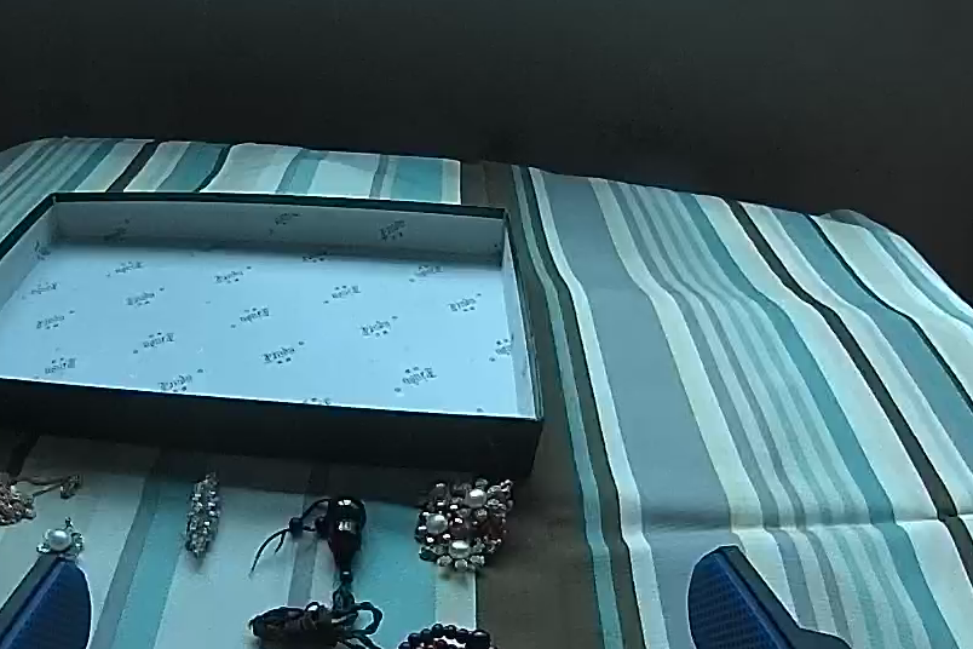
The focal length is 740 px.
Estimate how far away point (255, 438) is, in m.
0.340
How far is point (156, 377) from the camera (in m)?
0.391
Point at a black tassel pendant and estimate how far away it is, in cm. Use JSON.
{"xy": [335, 575], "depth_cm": 29.7}
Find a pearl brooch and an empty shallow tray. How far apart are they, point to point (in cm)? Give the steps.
Pearl brooch: pixel (466, 509), depth ≈ 31.1 cm
Empty shallow tray: pixel (224, 424), depth ≈ 33.4 cm
Offset in the image plane ≈ 11.4 cm
Depth offset = 33.4 - 31.1 = 2.3 cm
Total distance = sqrt(offset in the image plane^2 + depth offset^2) = sqrt(11.4^2 + 2.3^2) = 11.6 cm
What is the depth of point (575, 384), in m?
0.401
